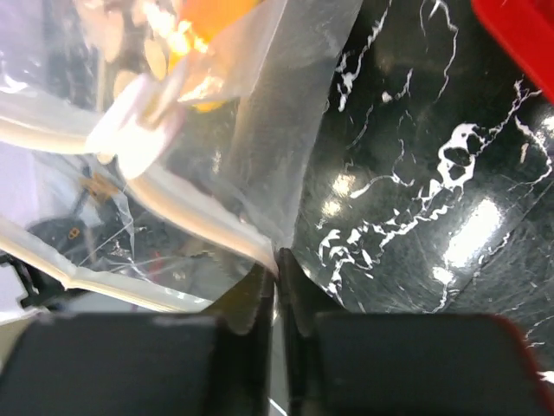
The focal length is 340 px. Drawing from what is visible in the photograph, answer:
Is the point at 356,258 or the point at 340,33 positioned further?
the point at 356,258

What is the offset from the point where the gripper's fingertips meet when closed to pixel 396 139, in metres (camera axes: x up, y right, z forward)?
(0.070, 0.084, 0.090)

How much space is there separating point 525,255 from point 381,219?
95mm

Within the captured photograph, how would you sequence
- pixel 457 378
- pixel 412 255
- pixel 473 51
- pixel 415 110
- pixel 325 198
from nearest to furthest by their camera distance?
pixel 457 378, pixel 473 51, pixel 415 110, pixel 412 255, pixel 325 198

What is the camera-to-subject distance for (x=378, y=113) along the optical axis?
0.241m

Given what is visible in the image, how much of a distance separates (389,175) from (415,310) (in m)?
0.111

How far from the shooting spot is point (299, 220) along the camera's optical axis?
0.308m

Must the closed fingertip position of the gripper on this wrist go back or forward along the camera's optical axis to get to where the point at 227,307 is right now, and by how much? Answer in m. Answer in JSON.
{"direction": "back", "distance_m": 0.065}

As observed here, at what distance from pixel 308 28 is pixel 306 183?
0.389ft

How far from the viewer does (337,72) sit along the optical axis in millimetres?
249

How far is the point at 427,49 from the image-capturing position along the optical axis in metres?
0.212

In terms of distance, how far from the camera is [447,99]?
214mm

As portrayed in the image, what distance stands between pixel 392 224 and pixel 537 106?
4.53 inches

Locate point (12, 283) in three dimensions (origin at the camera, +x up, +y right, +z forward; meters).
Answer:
(-0.068, -0.252, 0.315)

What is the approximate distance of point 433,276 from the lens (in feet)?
0.830

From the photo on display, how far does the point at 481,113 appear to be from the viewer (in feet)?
0.676

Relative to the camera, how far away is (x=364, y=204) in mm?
267

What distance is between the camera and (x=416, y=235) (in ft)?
0.823

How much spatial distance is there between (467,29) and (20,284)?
1.363 ft

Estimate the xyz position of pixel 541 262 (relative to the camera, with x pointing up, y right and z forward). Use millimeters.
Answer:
(-32, 164, 211)

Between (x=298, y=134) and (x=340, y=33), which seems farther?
(x=298, y=134)

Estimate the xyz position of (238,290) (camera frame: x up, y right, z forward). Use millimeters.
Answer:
(-22, -12, 96)

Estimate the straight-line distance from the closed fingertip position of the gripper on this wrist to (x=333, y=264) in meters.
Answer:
0.162

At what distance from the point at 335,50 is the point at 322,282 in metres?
0.194

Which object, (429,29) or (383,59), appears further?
(383,59)

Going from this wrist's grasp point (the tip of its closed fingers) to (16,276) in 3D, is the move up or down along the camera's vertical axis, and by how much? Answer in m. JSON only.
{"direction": "down", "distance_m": 0.042}

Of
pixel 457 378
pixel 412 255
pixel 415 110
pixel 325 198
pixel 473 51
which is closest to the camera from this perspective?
pixel 457 378
